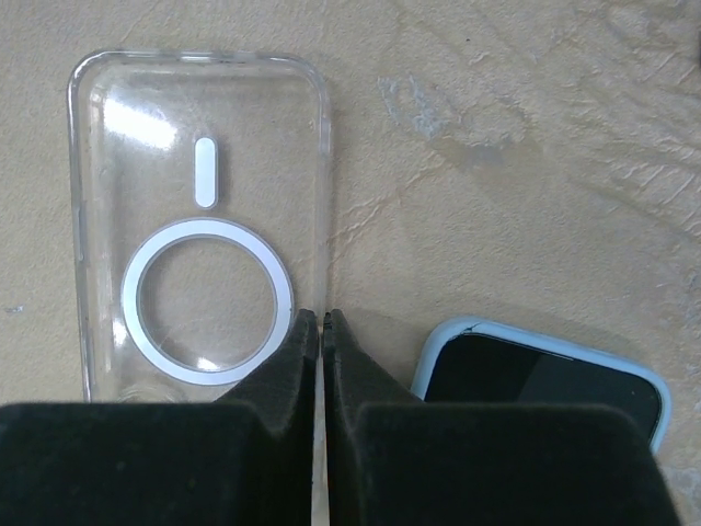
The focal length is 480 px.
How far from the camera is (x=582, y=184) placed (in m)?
0.149

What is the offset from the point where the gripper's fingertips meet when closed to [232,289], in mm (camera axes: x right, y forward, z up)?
(-29, 6, 9)

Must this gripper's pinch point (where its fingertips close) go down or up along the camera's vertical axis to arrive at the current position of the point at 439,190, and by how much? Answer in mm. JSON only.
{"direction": "up", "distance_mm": 40}

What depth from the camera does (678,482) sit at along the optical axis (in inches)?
6.32

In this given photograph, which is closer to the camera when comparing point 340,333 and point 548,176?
point 340,333

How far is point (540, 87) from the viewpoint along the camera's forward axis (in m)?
0.146

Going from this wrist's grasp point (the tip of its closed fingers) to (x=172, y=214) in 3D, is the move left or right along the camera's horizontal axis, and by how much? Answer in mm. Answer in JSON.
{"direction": "left", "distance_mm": 48}

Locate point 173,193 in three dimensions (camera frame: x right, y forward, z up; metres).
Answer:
(-0.058, 0.152, 0.023)

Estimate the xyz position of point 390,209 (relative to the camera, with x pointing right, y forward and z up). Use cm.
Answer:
(1.2, 15.1, 1.7)

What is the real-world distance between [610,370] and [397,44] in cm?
11.7

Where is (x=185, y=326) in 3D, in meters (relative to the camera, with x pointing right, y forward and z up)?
(-0.056, 0.157, -0.021)

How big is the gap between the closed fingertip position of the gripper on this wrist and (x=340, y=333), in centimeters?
3.0

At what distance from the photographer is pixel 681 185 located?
0.149 metres

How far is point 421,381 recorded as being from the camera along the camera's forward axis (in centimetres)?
14.7

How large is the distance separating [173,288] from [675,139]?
163 mm

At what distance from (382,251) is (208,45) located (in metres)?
0.084

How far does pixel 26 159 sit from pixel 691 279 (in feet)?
0.712

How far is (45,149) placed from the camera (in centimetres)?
15.1

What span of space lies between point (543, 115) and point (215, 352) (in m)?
0.128

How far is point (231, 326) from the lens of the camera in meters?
0.157

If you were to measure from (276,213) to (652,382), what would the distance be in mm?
125

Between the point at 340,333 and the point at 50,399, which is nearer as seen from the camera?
the point at 340,333

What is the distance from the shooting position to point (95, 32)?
0.146m

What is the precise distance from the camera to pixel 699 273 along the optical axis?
0.152 meters
